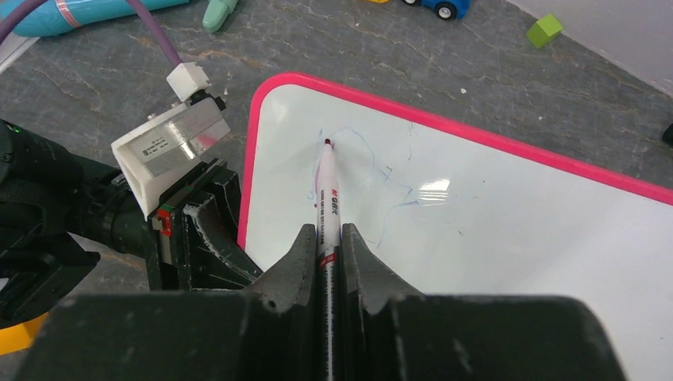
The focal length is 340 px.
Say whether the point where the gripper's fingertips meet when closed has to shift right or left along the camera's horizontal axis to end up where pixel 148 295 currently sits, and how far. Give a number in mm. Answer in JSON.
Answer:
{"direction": "left", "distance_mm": 18}

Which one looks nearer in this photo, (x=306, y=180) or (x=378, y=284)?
(x=378, y=284)

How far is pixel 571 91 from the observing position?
42.3 centimetres

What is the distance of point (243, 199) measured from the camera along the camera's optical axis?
0.726 ft

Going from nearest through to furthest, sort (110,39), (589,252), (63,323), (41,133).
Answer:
(63,323) < (589,252) < (41,133) < (110,39)

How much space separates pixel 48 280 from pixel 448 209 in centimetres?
27.0

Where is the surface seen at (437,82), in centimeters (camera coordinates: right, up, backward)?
(12.7, 13.5, -42.1)

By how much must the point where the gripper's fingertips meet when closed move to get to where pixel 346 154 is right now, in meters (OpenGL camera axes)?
(0.007, 0.037, -0.036)

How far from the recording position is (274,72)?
0.42 metres

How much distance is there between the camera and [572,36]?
0.44 metres

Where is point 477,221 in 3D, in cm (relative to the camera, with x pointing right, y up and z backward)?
(7.5, -1.6, -17.9)

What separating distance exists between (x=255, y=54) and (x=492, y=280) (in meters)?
0.37

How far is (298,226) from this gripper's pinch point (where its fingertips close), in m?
0.07

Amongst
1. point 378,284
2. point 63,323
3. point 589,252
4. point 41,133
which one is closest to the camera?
point 63,323

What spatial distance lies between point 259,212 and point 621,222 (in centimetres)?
19.5

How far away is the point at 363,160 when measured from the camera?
0.18m

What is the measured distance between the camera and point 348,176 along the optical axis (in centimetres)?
19.0

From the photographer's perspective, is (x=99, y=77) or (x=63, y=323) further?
(x=99, y=77)

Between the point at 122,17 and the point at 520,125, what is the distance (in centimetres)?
51.2

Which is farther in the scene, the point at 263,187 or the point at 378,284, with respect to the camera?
the point at 263,187

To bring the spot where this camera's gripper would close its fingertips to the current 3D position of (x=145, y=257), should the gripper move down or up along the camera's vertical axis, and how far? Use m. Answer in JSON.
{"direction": "down", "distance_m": 0.026}

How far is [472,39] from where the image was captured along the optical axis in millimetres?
435

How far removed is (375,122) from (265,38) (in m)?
0.32

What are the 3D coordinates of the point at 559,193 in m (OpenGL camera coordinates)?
(0.110, -0.001, -0.167)

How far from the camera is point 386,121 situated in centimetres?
17.5

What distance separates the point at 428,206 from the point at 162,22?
1.398ft

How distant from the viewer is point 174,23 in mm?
429
